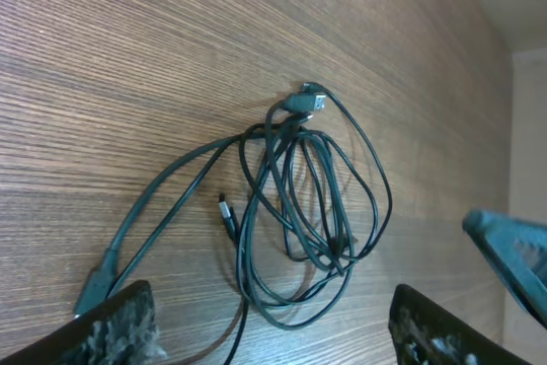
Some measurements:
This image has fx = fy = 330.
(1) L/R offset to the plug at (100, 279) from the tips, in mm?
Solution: Roughly 92 mm to the left.
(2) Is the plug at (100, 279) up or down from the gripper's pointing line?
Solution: It's down.
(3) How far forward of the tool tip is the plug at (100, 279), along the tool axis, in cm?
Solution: About 6.1 cm along the axis.
